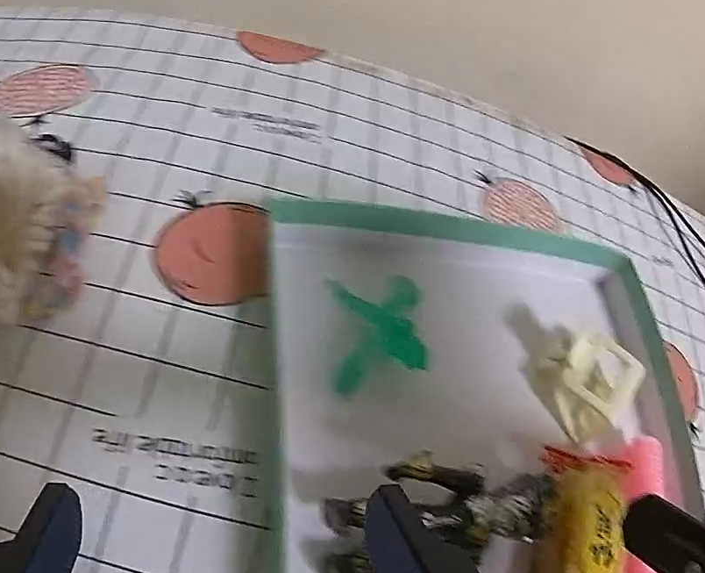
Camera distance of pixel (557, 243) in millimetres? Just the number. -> 303
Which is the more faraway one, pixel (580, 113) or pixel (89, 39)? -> pixel (580, 113)
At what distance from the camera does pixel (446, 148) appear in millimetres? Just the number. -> 366
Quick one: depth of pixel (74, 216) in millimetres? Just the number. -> 198
